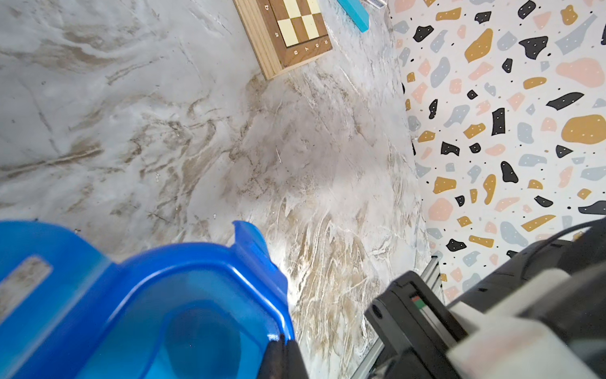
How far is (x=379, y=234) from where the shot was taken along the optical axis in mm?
490

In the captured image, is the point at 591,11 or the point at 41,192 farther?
the point at 591,11

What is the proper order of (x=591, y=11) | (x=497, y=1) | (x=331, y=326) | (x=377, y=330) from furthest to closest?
1. (x=497, y=1)
2. (x=591, y=11)
3. (x=331, y=326)
4. (x=377, y=330)

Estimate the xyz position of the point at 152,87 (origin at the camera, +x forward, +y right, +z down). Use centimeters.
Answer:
(20.7, -11.8, -7.4)

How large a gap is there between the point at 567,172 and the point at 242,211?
0.68m

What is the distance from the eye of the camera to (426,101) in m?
0.70

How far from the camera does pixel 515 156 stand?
63.1 cm

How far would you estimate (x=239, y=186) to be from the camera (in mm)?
263

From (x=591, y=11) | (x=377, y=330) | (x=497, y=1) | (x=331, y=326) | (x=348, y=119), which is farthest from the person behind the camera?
(x=497, y=1)

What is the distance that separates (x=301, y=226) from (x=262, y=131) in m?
0.11

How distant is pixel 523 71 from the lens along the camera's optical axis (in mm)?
600

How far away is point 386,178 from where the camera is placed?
534 mm

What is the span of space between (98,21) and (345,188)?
32.9cm

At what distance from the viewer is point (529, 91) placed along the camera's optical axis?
0.60m

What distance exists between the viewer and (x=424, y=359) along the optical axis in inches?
4.84

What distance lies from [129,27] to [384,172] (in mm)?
446

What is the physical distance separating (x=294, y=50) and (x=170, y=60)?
0.455 ft

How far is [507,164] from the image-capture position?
0.64 metres

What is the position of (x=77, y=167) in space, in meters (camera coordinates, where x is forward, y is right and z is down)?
(0.165, -0.144, -0.013)

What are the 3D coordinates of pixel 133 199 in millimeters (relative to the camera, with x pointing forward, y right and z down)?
(188, -123, 7)

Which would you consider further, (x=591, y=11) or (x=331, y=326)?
(x=591, y=11)

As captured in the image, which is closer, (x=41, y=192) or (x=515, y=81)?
(x=41, y=192)

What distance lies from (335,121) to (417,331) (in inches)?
12.65
